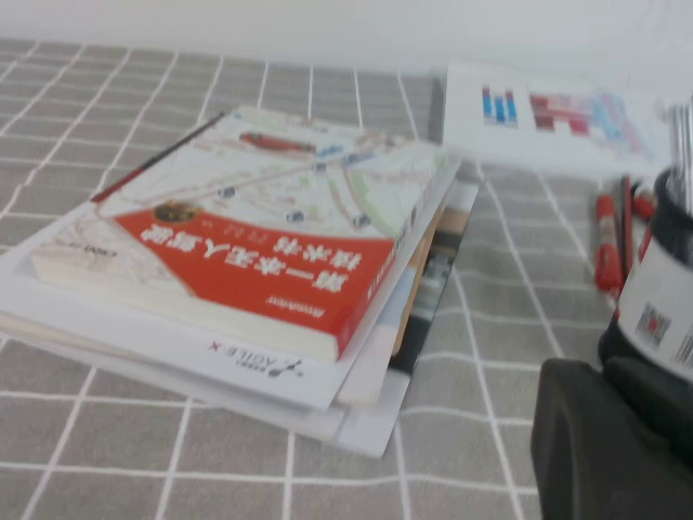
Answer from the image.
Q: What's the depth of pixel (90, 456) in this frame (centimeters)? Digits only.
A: 27.6
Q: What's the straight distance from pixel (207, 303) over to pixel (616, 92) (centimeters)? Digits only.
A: 56.2
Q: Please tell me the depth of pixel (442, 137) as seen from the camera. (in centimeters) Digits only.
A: 57.1
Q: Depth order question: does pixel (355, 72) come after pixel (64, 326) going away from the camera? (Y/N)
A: Y.
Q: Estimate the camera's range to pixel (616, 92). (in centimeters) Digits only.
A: 70.3
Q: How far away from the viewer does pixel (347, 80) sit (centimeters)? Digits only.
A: 69.9
